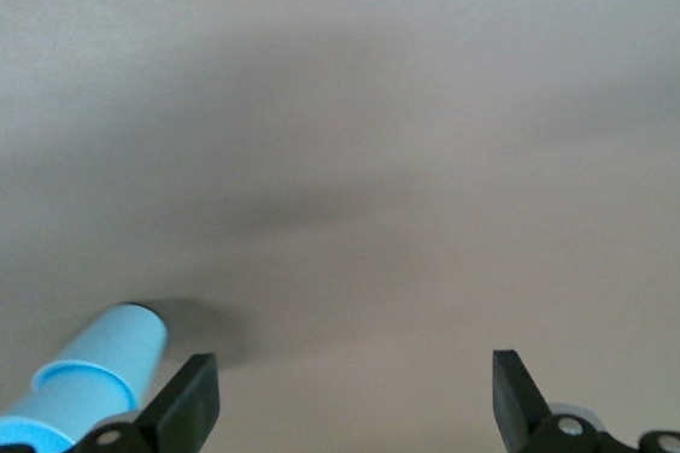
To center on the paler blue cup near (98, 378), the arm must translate left.
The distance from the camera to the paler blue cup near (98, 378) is 328 millimetres.
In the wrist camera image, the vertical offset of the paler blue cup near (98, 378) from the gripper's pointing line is 95 millimetres down.
